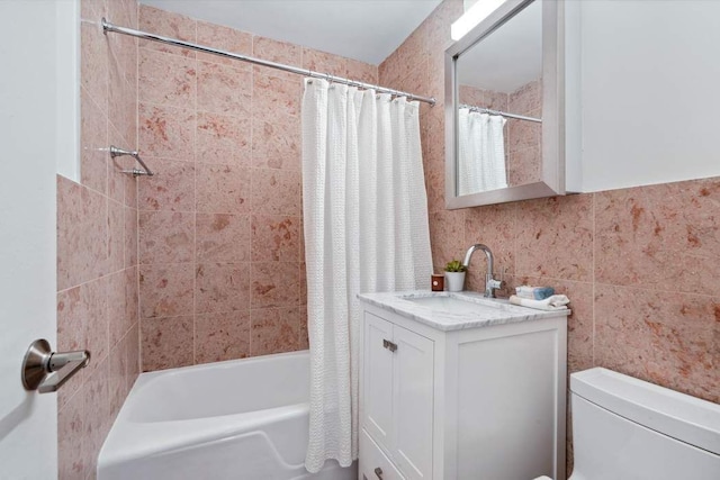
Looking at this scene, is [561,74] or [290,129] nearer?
[561,74]

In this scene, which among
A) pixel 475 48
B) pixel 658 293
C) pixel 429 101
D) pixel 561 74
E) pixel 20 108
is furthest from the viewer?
pixel 429 101

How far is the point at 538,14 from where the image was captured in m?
1.18

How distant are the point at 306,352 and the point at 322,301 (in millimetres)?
898

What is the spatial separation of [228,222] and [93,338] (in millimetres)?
1086

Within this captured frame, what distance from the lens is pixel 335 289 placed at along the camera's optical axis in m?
1.54

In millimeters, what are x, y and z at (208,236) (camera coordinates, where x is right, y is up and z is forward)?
(-955, 21, 2002)

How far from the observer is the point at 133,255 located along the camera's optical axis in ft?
5.63

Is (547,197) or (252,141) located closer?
(547,197)

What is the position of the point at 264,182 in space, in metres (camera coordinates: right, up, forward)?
(-0.64, 0.39, 2.15)

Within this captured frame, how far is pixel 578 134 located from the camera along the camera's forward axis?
43.6 inches

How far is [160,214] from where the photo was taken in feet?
6.21

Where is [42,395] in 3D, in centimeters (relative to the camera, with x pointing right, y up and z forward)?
(-47, -23, 47)

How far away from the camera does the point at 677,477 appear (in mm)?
704

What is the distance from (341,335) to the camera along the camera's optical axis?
1.54 meters

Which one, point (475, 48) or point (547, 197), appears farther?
point (475, 48)

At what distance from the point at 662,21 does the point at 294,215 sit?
1917 mm

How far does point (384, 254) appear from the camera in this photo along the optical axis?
1685 mm

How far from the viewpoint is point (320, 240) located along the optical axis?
1.51m

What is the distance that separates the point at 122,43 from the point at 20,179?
1.53 meters

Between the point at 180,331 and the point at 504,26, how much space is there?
2324 millimetres

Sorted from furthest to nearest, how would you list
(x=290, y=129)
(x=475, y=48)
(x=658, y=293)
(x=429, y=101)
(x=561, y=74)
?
1. (x=290, y=129)
2. (x=429, y=101)
3. (x=475, y=48)
4. (x=561, y=74)
5. (x=658, y=293)

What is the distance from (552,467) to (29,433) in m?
1.40
